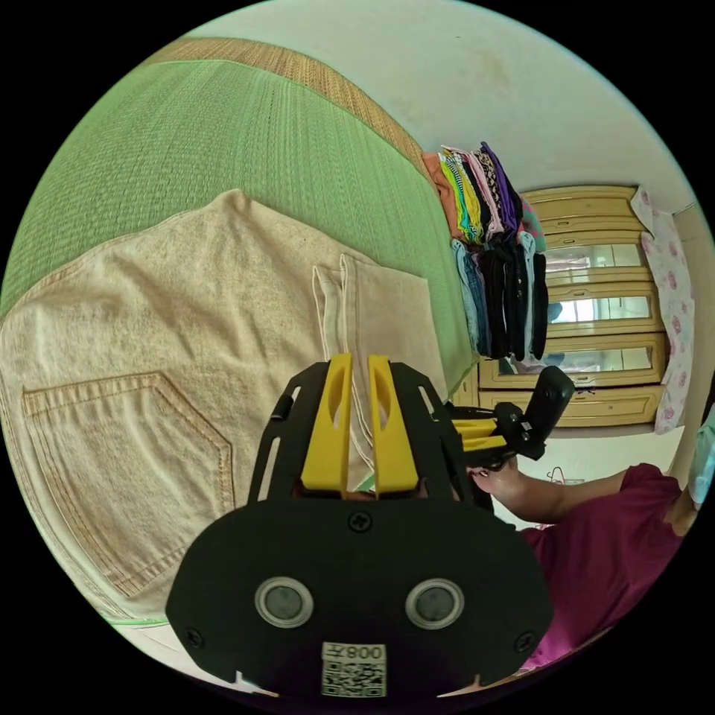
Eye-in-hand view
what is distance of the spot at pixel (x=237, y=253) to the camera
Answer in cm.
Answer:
roughly 21.0 cm
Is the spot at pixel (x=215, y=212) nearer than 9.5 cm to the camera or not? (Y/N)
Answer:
N
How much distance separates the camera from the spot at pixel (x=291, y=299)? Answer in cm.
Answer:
roughly 27.9 cm
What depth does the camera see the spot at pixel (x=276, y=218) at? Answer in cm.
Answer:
roughly 24.3 cm
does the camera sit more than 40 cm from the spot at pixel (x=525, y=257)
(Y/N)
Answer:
Y
